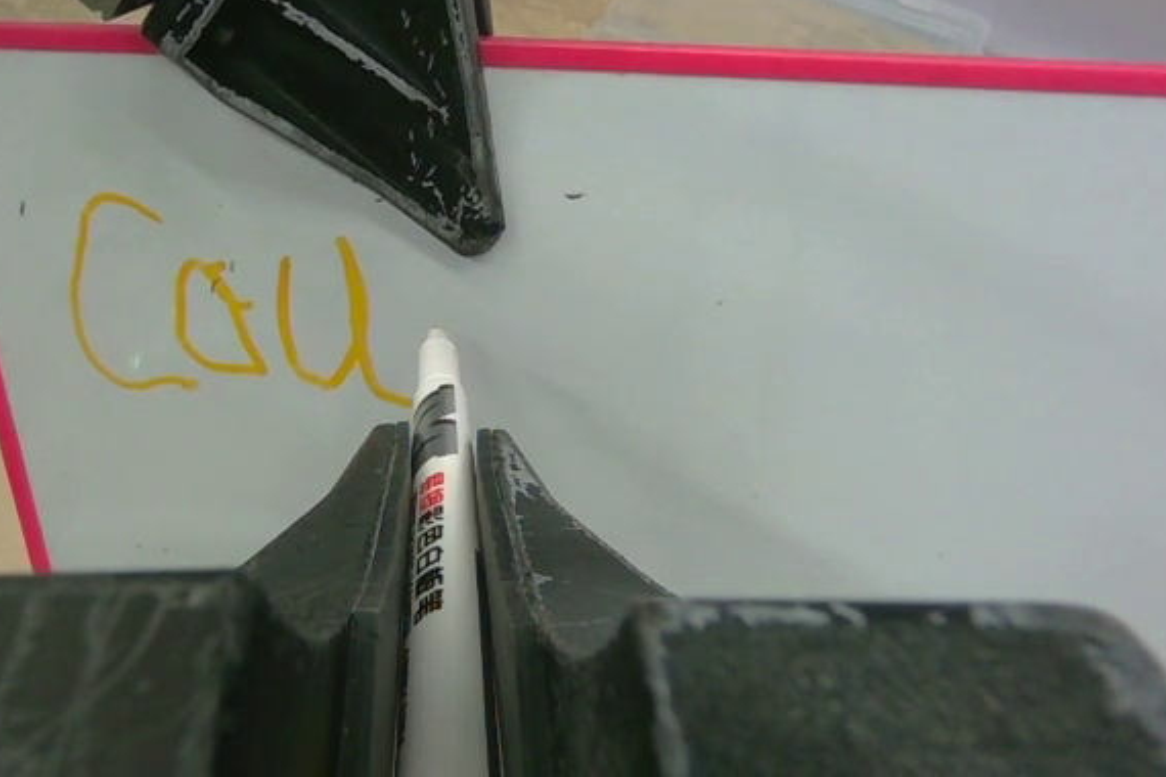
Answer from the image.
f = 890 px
**Suppose the planner flips the frame vertically. Which side, left or right, holds the orange-yellow handwritten lettering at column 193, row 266?
A: left B: right**
A

**What sign is the whiteboard at column 880, row 328's horizontal offset from centre if leftward counts as positive, negative or positive?
A: positive B: negative**
B

**Sweeping your eyes across from the right edge, would the orange-yellow handwritten lettering be seen before or after the midpoint?
A: before B: after**
B

**Is there more horizontal room between the whiteboard at column 880, row 328 and the left edge of the photo than between it and the right edge?
A: yes B: no**
A

